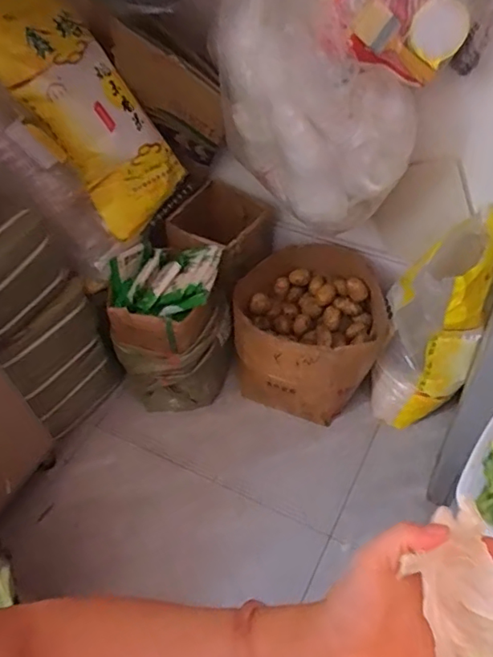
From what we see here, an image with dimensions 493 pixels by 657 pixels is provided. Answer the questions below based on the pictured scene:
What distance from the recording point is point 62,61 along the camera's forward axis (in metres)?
1.552

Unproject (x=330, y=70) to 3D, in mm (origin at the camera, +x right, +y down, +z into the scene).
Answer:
(168, -511, 1091)

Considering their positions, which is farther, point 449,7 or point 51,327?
point 51,327

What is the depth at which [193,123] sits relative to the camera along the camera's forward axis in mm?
1698

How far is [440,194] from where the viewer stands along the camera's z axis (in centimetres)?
153.2

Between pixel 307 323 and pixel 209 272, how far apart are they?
40.6cm

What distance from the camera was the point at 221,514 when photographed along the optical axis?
161.1cm

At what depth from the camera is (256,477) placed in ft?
5.555

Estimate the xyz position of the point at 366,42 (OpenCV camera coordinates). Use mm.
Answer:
(246, -584, 1119)

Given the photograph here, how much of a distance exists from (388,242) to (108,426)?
1052mm

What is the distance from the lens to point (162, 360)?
5.390ft

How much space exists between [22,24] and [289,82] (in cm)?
76.0

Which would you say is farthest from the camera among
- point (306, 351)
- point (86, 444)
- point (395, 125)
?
point (86, 444)

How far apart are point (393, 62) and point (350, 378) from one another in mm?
849

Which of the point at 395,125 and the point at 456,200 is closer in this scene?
the point at 395,125

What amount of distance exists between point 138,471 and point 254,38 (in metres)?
1.217

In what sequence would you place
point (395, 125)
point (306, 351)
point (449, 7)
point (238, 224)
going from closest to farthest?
point (449, 7) < point (395, 125) < point (306, 351) < point (238, 224)

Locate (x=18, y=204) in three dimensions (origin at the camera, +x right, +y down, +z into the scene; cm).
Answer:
(-63.7, -34.4, 157.1)

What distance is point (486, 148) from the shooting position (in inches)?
54.27

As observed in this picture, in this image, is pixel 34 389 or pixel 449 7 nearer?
pixel 449 7

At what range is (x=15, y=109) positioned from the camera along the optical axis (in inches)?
62.35

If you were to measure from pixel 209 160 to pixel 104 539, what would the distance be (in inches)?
48.07

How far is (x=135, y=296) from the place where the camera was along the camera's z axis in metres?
1.643
